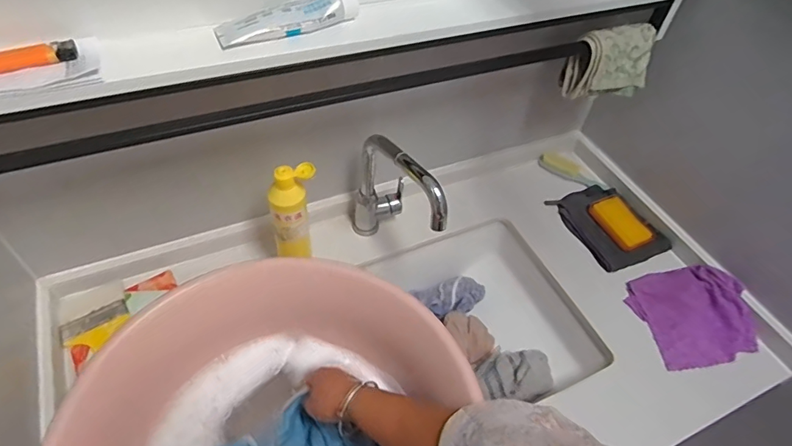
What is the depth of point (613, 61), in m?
0.756
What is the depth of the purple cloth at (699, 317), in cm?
80.8
